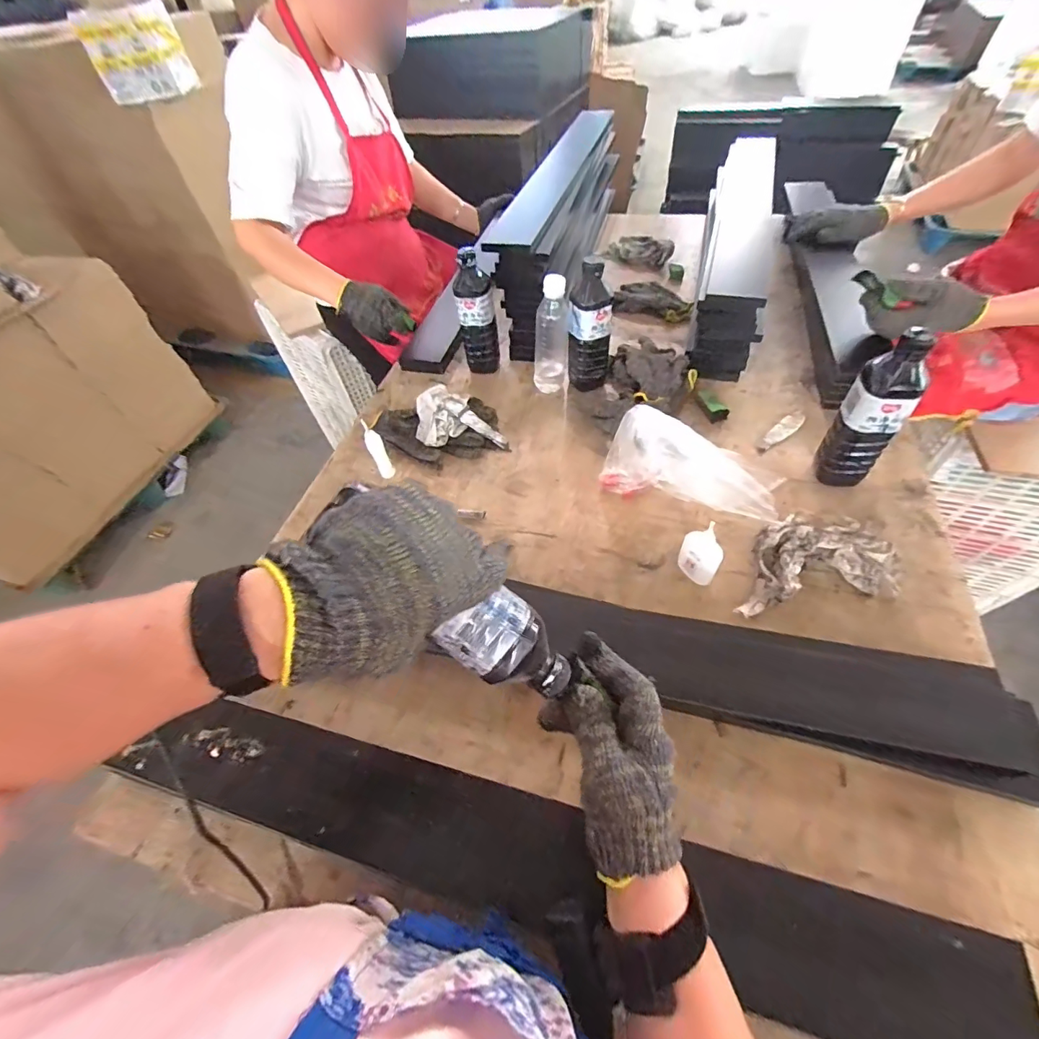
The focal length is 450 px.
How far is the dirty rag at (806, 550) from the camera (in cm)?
52.0
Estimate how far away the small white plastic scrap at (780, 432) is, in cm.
68.9
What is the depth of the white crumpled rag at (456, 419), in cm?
74.8
